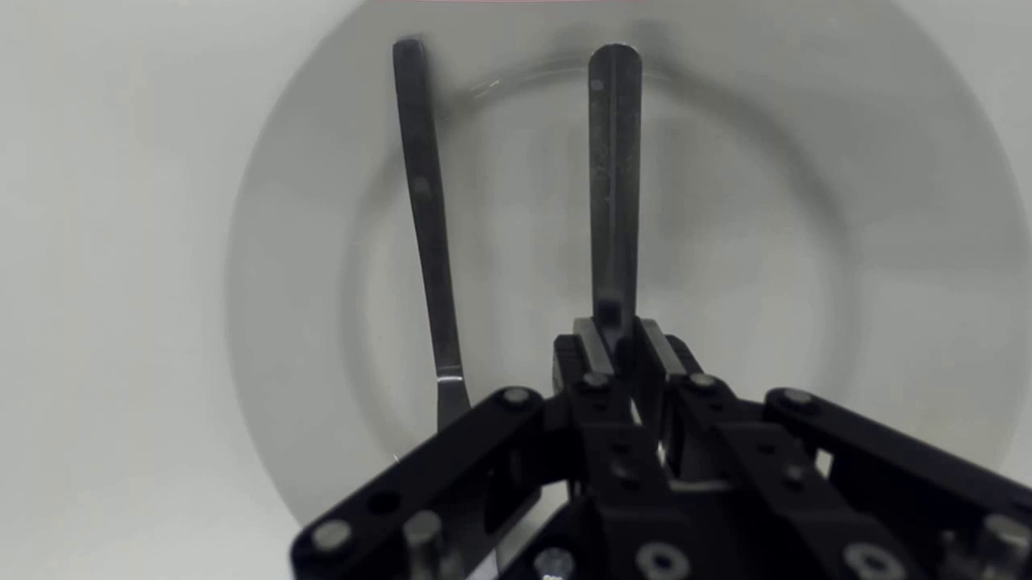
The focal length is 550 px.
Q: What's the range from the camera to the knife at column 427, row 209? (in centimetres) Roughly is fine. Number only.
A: 19
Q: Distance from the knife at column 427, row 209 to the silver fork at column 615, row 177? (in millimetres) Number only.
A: 63
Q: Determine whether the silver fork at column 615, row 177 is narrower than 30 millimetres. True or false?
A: true
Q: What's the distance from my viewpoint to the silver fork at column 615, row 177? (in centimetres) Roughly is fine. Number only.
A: 16
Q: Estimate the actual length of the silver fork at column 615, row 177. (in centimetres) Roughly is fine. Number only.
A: 9
